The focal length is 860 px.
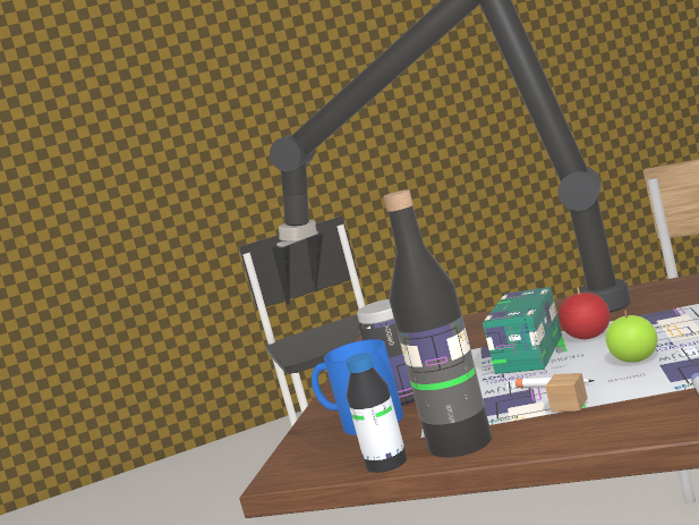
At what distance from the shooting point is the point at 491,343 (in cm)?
119.2

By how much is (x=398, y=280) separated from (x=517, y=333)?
285 mm

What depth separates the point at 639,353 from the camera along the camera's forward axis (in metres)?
1.090

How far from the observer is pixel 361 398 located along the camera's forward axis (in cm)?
97.1

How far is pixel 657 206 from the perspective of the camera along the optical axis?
2537 mm

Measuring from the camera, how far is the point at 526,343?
1172 millimetres

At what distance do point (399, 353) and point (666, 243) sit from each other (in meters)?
1.652

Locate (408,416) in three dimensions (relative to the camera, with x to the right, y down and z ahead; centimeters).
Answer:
(7.7, 20.1, 113.2)

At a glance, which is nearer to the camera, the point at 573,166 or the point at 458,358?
the point at 458,358

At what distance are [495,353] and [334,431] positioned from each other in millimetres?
246

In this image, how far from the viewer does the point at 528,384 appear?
43.96 inches

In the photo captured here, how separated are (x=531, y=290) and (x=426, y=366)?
0.378 m

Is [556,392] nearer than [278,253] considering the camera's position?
Yes

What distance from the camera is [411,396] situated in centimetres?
117.1

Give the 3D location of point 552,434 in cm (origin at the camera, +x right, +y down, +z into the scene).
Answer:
(22.6, 19.2, 97.0)

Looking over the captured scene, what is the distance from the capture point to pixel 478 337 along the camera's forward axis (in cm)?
138.9
